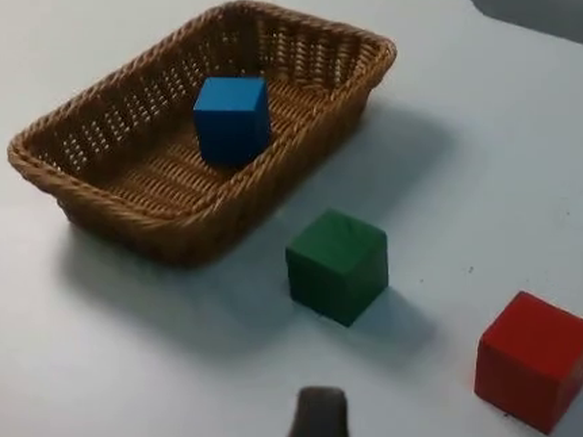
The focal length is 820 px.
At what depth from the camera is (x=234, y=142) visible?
673 mm

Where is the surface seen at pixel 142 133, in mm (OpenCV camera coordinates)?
(-131, -75, 726)

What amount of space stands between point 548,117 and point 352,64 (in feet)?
0.584

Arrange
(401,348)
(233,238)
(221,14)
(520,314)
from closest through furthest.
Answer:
(520,314), (401,348), (233,238), (221,14)

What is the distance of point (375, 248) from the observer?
54.4 cm

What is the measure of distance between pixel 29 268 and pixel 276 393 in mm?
229

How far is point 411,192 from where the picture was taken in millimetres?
663

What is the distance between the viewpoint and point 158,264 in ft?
2.036

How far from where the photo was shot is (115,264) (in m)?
0.624

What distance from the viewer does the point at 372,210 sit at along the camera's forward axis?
0.650m

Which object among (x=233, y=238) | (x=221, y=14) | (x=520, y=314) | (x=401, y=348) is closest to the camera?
(x=520, y=314)

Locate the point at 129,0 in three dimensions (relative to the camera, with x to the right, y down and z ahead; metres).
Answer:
(-0.189, -0.254, 0.967)

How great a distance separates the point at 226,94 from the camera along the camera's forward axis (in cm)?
67.1

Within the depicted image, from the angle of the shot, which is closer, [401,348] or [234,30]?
[401,348]

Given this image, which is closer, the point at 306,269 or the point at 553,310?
the point at 553,310

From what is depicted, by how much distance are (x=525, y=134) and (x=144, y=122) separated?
1.087 feet

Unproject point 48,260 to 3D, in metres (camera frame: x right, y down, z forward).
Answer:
(-0.187, 0.032, 0.634)

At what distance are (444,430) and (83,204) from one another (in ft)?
0.950

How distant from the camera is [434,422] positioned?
497mm

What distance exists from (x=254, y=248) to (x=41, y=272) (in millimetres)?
162

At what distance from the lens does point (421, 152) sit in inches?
27.67

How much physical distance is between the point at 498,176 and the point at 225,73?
28.4 cm
